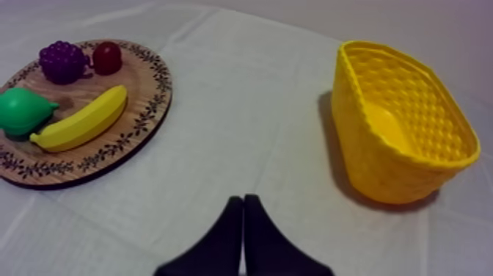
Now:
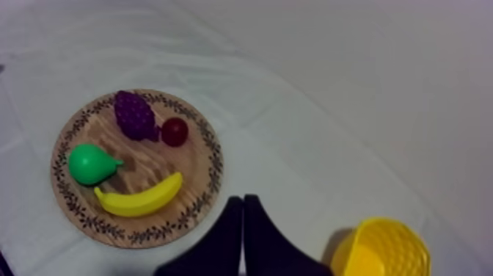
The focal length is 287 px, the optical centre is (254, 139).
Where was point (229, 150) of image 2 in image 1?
[170, 59]
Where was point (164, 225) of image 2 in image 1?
[119, 138]
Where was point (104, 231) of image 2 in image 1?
[48, 172]
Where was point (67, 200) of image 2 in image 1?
[2, 161]
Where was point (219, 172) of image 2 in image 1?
[166, 74]
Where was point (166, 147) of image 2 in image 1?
[103, 78]
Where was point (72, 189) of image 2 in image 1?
[6, 149]
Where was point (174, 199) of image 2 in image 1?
[124, 112]
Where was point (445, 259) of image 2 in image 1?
hidden
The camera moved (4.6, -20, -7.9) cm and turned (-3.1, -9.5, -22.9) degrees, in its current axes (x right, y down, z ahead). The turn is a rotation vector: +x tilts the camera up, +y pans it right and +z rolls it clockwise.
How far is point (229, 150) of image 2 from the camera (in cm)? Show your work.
Match in image 1: (170, 59)
Lens distortion: too large to triangulate
Depth by eye ≈ 51.8 cm
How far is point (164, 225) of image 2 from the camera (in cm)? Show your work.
Match in image 1: (119, 138)
Lens distortion: too large to triangulate
Depth by eye ≈ 40.5 cm
